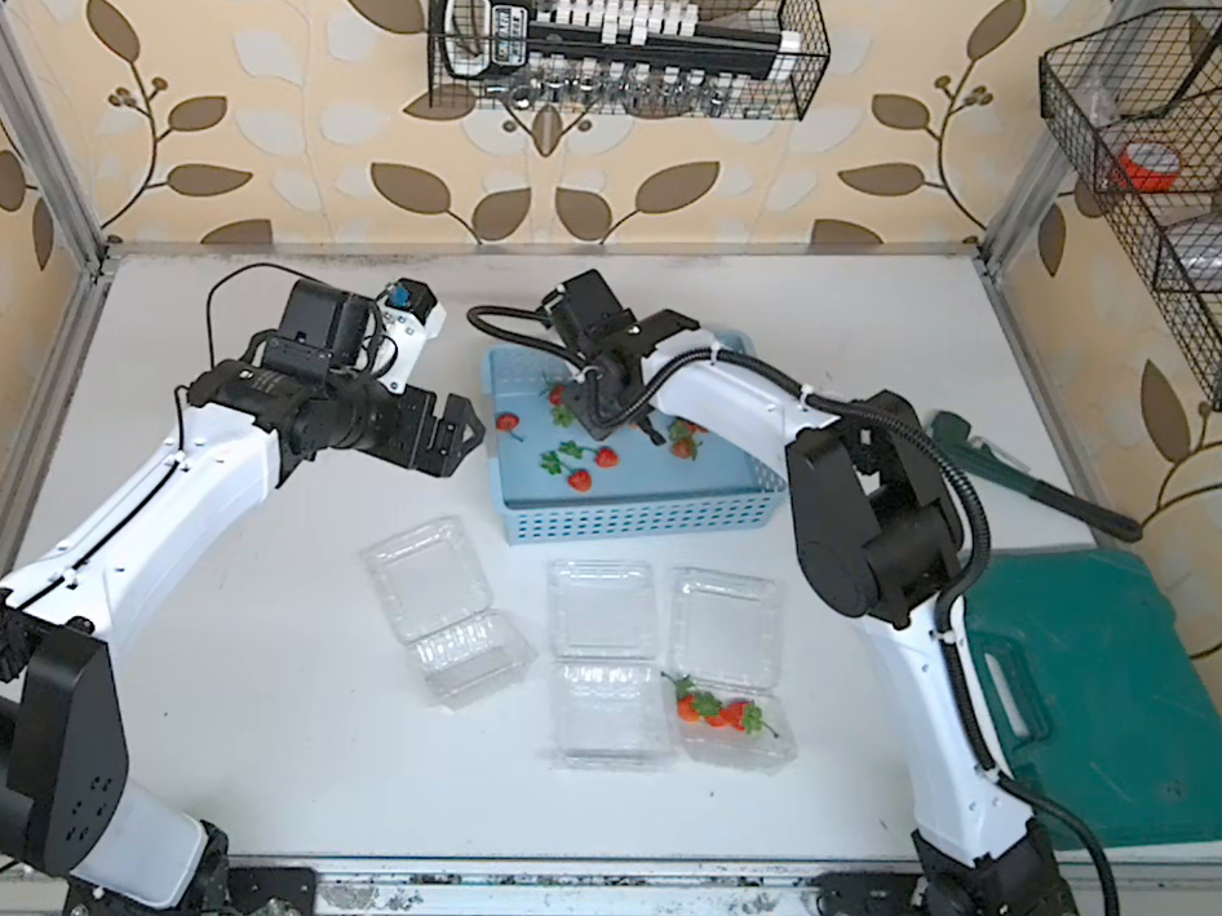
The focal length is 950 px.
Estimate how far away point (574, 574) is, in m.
0.95
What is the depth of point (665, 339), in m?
0.79
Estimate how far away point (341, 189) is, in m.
1.20
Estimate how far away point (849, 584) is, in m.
0.61
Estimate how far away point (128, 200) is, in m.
1.23
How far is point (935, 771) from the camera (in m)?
0.64
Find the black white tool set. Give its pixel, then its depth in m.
(543, 47), 0.877 m
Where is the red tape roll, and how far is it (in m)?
(1143, 167), 0.829 m
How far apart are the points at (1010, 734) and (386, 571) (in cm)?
57.8
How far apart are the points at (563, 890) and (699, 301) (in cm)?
71.5
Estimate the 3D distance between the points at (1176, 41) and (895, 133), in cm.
27.6
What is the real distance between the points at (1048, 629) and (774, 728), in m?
0.27
